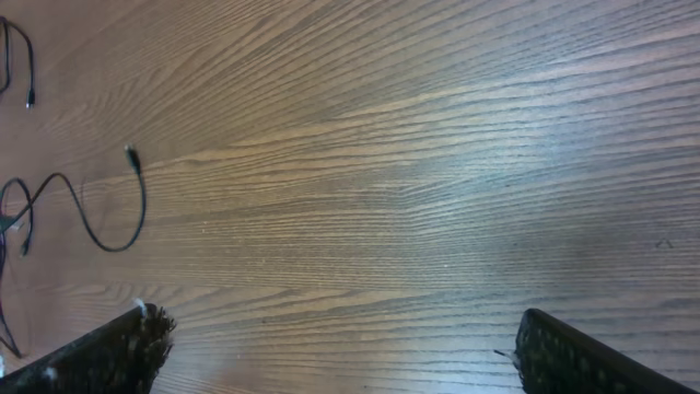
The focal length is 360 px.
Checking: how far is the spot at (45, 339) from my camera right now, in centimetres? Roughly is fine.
66 cm
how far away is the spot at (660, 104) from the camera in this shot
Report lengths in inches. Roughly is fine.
9 in
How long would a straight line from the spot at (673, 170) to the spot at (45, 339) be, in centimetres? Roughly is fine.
93 cm
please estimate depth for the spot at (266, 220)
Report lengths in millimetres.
380 mm
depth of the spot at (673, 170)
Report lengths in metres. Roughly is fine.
0.22 m
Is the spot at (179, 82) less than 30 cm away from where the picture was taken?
no
